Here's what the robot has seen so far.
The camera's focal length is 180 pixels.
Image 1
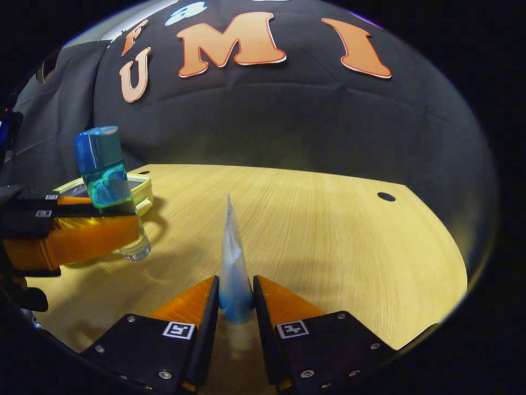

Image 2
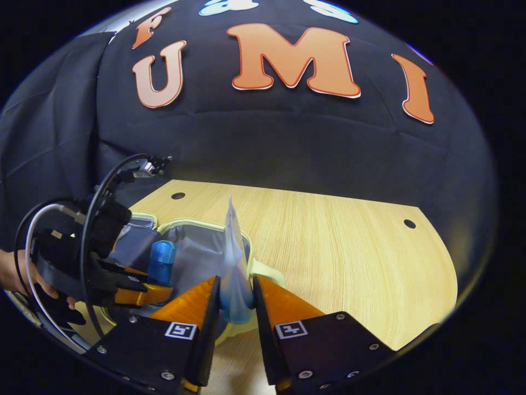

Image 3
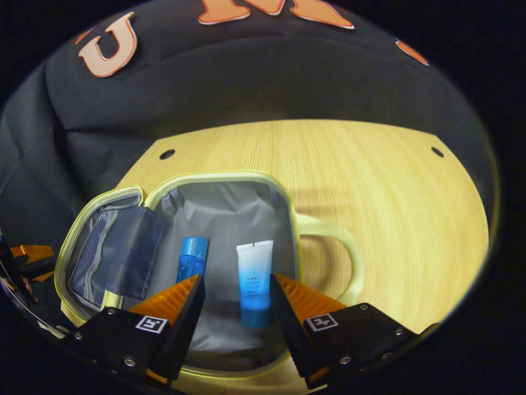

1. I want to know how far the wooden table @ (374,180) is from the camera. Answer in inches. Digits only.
11.5
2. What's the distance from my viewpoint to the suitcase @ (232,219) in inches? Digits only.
10.6
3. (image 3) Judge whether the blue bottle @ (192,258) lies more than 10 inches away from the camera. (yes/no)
no
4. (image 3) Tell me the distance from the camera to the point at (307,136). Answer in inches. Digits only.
16.4
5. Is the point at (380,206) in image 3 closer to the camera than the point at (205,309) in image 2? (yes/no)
no
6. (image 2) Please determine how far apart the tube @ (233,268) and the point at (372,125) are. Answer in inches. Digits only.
21.3
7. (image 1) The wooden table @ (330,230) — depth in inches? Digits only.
10.8
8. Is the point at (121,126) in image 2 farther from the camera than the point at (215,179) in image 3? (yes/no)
yes
